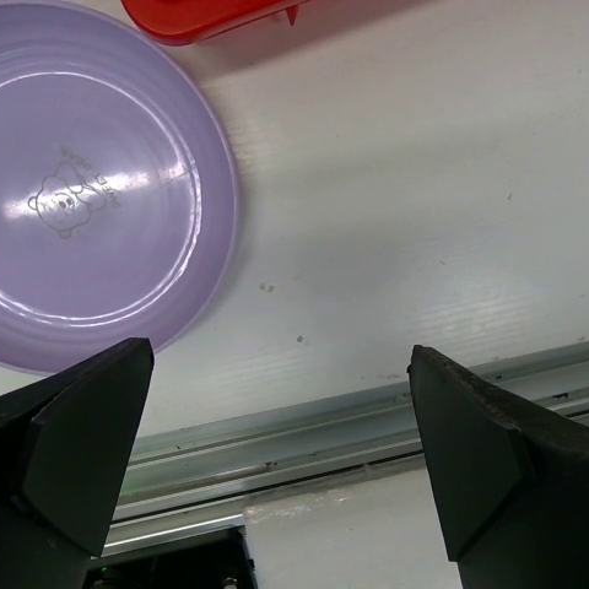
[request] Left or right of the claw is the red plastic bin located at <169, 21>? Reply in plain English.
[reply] Relative to the end effector, the red plastic bin located at <169, 21> falls on the left.
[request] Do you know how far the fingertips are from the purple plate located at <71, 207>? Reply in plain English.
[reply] The distance separating the purple plate located at <71, 207> from the fingertips is 19.4 cm.
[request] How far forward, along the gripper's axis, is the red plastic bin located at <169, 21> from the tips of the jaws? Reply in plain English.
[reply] In the gripper's forward direction, the gap from the tips to the red plastic bin located at <169, 21> measures 12.9 cm.
